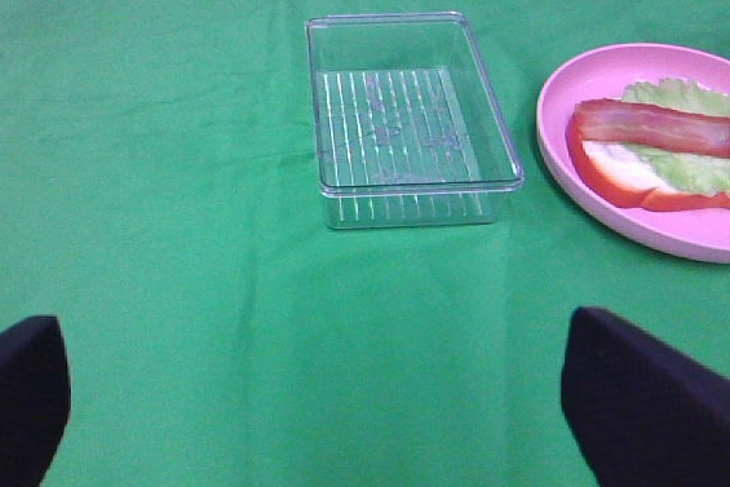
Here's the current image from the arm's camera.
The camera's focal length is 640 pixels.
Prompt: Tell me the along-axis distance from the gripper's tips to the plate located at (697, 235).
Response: 11.4 inches

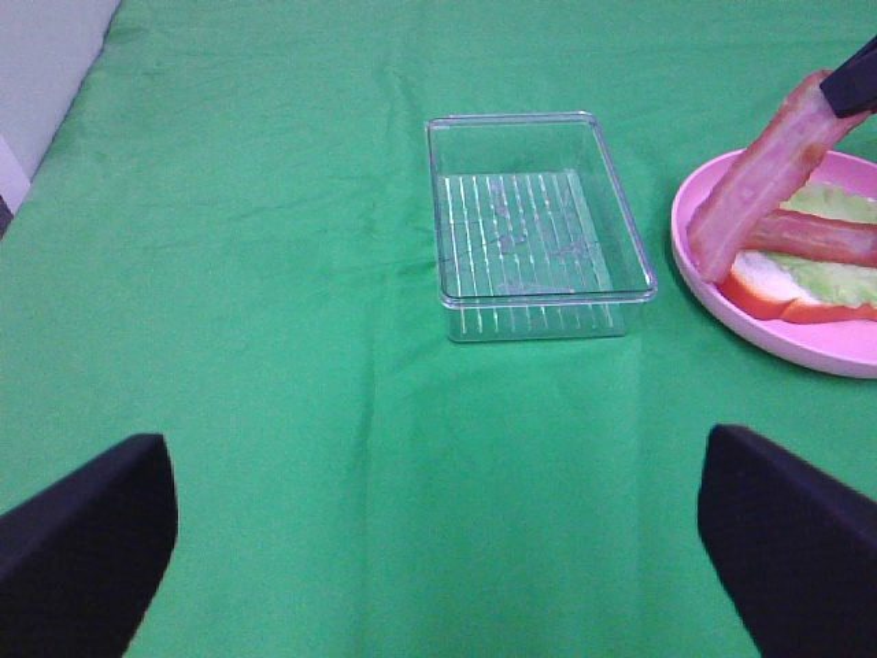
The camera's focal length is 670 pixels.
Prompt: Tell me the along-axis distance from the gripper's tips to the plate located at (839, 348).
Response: 11.4 inches

